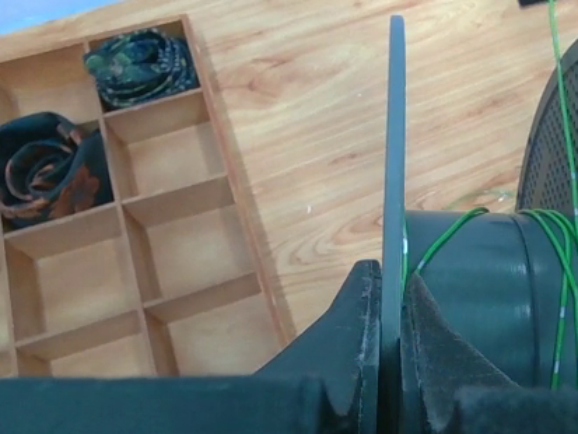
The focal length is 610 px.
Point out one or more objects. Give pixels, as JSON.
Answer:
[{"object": "green cable", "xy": [571, 284]}]

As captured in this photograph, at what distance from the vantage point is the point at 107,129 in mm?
513

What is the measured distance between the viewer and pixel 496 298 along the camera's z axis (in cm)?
15.4

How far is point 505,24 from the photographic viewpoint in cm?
57.9

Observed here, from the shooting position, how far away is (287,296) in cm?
48.3

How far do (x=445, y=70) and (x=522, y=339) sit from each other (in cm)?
45.4

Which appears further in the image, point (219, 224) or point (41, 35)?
point (41, 35)

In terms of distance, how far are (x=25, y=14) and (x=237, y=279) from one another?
0.36m

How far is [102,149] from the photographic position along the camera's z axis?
49.2 centimetres

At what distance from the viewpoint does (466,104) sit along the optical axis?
543 millimetres

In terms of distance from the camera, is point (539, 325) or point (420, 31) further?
point (420, 31)

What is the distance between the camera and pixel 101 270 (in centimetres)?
50.5

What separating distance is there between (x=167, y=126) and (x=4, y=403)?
527mm

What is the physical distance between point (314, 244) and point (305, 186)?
0.178 feet

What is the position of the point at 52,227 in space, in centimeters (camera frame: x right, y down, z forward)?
(-17.0, 0.7, 47.8)

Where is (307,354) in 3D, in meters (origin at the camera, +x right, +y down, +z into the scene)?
(0.003, 0.020, 0.090)

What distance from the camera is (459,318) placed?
0.15 meters
